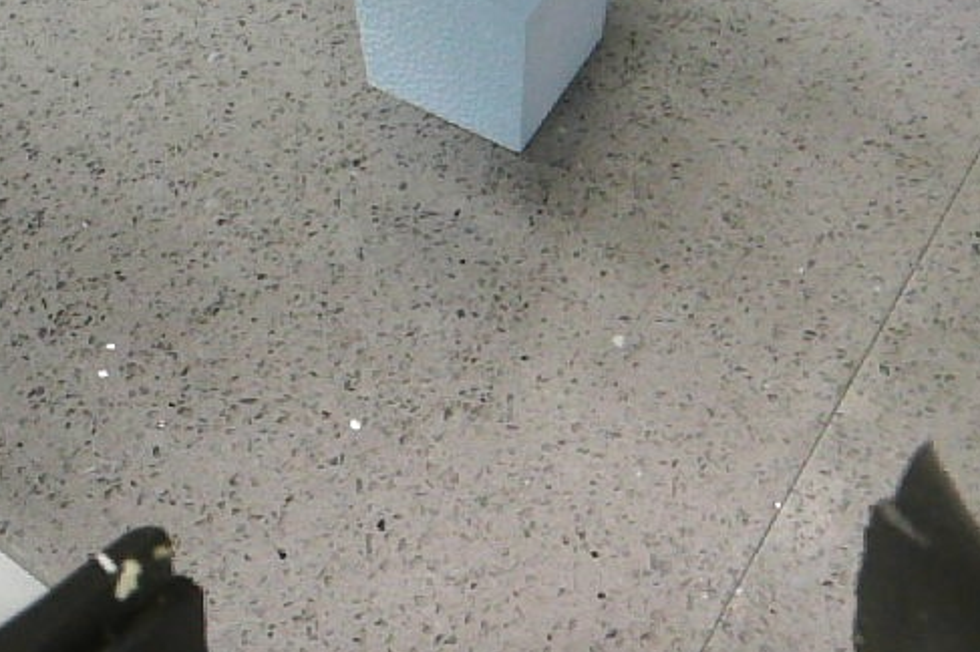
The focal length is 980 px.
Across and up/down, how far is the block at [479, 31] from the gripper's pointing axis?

left 1 cm, then up 5 cm

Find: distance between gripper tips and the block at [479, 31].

20 cm

